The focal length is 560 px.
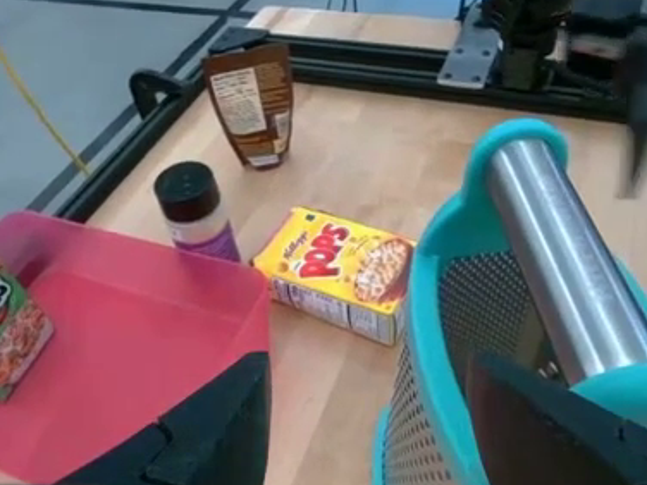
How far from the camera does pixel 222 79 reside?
1.681 feet

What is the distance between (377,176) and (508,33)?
0.190 meters

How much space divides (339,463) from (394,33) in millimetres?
573

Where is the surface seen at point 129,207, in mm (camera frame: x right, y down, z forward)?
(-195, -35, 558)

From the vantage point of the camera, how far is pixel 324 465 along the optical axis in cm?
35.9

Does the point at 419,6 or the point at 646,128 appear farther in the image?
the point at 419,6

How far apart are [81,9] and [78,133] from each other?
117.0cm

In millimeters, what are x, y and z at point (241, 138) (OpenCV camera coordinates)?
(-81, -102, 554)

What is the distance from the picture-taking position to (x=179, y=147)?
2.030 feet

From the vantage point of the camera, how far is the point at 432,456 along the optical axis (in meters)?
0.200

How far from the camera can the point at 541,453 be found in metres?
0.076

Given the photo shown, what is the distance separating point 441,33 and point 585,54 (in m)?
0.421

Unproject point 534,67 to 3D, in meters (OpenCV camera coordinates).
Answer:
(0.211, -0.174, 0.569)

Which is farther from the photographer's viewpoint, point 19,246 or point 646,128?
point 19,246

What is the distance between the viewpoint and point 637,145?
29.0 cm

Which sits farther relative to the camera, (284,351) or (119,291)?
(119,291)

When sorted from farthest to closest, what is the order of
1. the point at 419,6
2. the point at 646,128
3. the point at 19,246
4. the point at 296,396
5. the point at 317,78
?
the point at 419,6
the point at 317,78
the point at 19,246
the point at 296,396
the point at 646,128

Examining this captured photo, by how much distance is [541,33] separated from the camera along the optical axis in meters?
0.551

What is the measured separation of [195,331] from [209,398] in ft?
1.226

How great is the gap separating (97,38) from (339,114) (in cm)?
254.5

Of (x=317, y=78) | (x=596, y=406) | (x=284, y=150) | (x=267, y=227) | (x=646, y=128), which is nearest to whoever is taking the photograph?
(x=596, y=406)

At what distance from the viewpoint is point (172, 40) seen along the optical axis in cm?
264.4

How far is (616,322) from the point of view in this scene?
14.2cm
